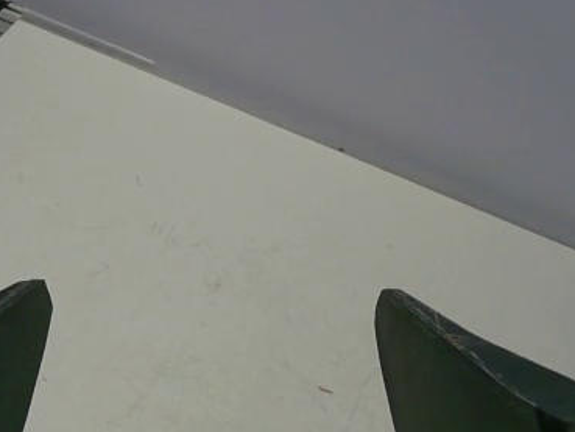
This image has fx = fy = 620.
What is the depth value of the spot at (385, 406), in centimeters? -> Estimated at 50.3cm.
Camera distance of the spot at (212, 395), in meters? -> About 0.440m from the camera.
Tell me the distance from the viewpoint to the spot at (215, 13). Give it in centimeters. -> Around 70.3cm.
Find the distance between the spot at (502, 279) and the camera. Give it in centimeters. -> Estimated at 70.5cm.
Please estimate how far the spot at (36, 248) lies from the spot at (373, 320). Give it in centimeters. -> The distance is about 30.2cm.
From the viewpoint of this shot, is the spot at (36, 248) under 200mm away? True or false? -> false
